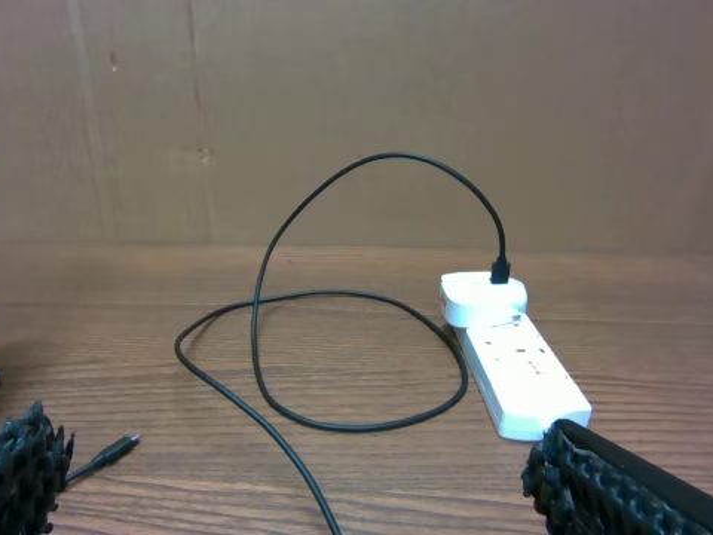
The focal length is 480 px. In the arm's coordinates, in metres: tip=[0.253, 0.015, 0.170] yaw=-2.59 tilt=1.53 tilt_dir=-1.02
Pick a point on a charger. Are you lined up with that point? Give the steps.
Charger: pixel (531, 393)
Spot straight below the gripper: below the picture
Error right in the picture ≈ 0.153 m
Error up in the picture ≈ 0.193 m
Picture right, in the arm's axes = (cos(yaw), sin(yaw)) = (cos(-2.59), sin(-2.59)) = (-0.852, -0.524)
Picture up, in the arm's axes = (-sin(yaw), cos(yaw)) = (0.524, -0.852)
Move = error right × picture right + error up × picture up = 0.153 × (-0.852, -0.524) + 0.193 × (0.524, -0.852) = (-0.029, -0.245) m
Target = tip + move = (0.253, 0.015) + (-0.029, -0.245) = (0.224, -0.230) m
Length of the move = √((-0.029)² + (-0.245)²) = 0.247 m
Lined up (within 0.02 m)? 0.247 ≥ 0.02, so no
